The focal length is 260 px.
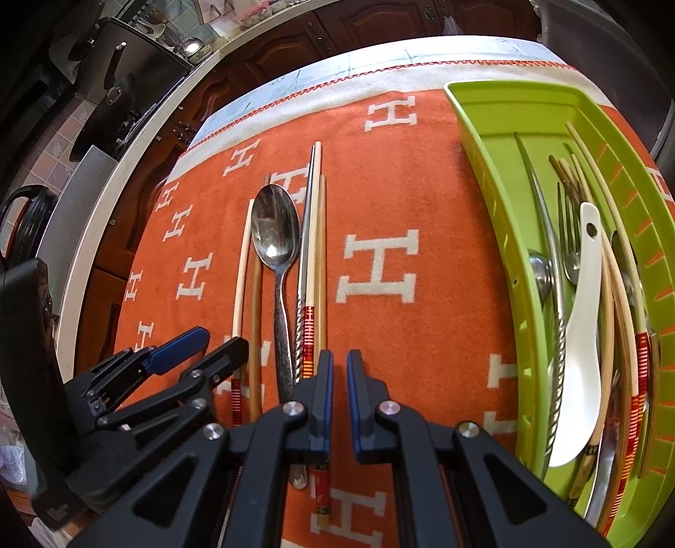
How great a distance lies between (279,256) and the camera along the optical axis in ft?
0.56

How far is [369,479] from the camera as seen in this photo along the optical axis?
0.363ft

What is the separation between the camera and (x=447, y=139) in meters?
0.16

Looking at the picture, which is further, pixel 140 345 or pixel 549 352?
pixel 140 345

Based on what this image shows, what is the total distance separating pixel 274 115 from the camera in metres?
0.27

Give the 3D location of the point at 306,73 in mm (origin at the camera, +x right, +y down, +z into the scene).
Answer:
(-52, -345, 304)

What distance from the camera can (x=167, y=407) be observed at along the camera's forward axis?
95 millimetres

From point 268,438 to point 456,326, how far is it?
101mm

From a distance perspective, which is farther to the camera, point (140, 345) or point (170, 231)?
point (170, 231)

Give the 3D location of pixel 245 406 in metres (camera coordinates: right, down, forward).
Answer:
(-0.063, 0.078, 0.153)

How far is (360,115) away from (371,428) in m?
0.24

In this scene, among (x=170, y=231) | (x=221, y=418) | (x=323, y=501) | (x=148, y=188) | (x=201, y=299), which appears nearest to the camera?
(x=323, y=501)

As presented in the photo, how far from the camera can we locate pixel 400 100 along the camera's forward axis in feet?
0.62

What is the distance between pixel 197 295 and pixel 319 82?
311 mm

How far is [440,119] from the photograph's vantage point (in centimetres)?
16.6

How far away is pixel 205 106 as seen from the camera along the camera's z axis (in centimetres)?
54.3

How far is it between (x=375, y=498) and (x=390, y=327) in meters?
0.10

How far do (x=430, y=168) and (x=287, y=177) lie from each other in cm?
12.0

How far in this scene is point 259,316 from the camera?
171 millimetres

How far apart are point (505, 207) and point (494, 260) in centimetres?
4.6

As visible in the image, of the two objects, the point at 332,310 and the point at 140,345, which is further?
the point at 140,345

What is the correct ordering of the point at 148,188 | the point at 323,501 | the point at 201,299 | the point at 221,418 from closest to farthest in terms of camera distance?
the point at 323,501
the point at 221,418
the point at 201,299
the point at 148,188

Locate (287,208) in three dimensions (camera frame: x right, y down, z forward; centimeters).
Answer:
(-3.5, -5.5, 16.7)
